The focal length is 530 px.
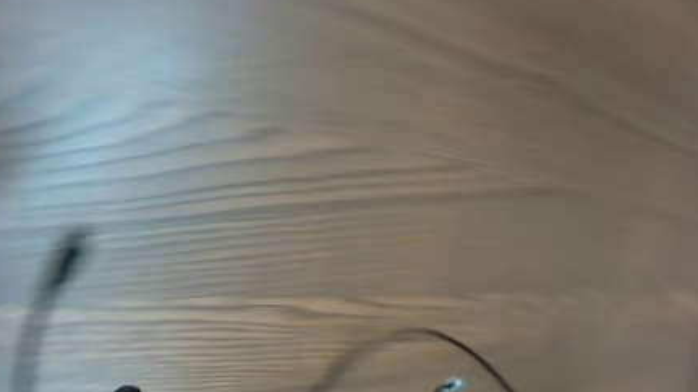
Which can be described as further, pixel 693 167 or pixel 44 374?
pixel 693 167

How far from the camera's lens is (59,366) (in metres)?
0.282

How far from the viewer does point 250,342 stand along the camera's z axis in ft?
1.196

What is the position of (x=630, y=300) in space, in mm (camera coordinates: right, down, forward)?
(383, 144, 752)

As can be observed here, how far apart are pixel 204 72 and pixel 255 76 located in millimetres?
34

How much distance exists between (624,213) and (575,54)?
0.240m

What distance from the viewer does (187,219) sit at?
1.043 ft

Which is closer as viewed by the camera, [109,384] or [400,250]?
[109,384]

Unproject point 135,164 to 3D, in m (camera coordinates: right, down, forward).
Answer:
(-0.123, -0.018, 0.292)

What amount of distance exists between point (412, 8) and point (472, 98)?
0.328 feet

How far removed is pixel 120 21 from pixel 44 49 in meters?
0.042

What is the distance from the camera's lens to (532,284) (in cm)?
58.3

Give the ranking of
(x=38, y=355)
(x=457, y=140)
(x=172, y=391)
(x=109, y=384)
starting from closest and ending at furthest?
(x=38, y=355) → (x=109, y=384) → (x=172, y=391) → (x=457, y=140)

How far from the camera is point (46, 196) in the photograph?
265mm

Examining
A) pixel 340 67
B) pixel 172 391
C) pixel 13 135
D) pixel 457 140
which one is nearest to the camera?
pixel 13 135

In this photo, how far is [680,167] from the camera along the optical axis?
0.761 m

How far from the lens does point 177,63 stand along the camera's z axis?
0.298 metres

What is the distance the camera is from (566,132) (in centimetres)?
56.6

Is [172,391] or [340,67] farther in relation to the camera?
[340,67]

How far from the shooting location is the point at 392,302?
0.449m

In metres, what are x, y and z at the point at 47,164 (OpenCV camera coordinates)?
(-0.158, -0.017, 0.263)

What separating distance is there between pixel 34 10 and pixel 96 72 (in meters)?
0.039

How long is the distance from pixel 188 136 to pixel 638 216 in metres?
0.617
